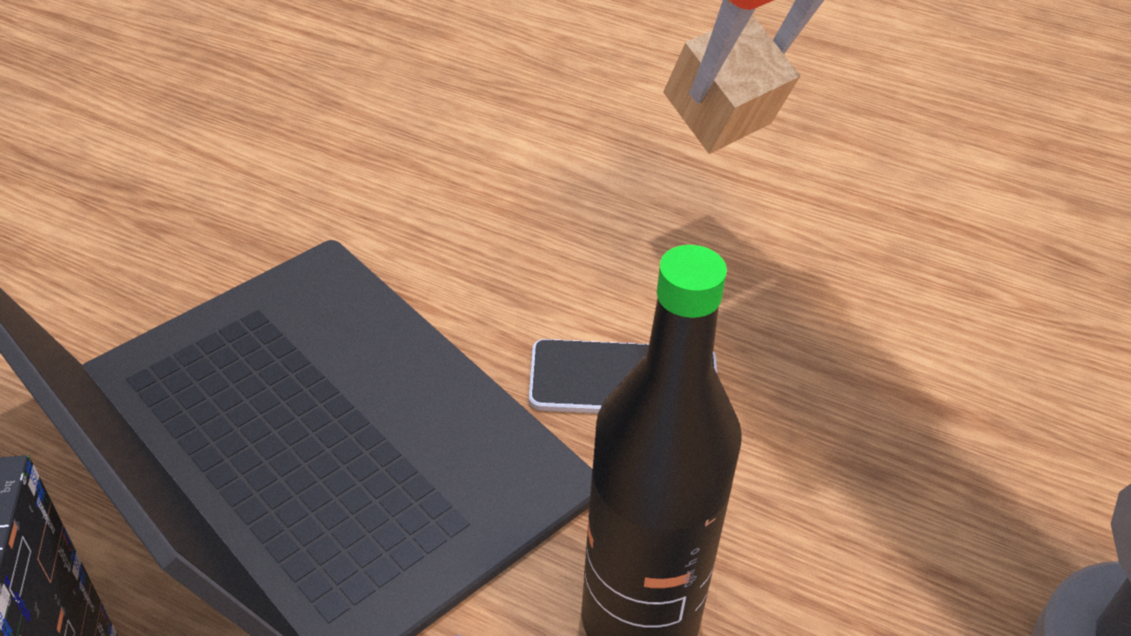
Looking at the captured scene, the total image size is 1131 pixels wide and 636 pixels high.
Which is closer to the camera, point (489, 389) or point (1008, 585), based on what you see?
point (1008, 585)

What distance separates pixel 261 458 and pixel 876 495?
0.429 meters

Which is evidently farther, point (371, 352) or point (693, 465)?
point (371, 352)

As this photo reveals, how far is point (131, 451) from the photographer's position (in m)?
0.669

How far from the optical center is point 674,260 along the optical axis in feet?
1.685

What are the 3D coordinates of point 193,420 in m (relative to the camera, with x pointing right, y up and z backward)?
(-0.264, -0.073, -0.809)

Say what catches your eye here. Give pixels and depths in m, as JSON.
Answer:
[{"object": "laptop", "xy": [308, 451], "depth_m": 0.791}, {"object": "bottle", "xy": [663, 466], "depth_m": 0.562}]

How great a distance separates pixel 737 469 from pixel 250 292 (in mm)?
403

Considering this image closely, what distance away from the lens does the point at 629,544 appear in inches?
23.97

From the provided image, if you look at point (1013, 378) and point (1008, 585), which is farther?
point (1013, 378)

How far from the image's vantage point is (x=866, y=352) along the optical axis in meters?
0.893

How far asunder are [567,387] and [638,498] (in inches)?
10.79

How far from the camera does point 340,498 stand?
764 millimetres

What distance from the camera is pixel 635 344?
88.0cm

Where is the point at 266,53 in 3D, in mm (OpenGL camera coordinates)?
(-305, 270, -1163)

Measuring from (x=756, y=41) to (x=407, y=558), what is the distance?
1.468ft

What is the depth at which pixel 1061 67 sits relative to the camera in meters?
1.190

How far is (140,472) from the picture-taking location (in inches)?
24.89
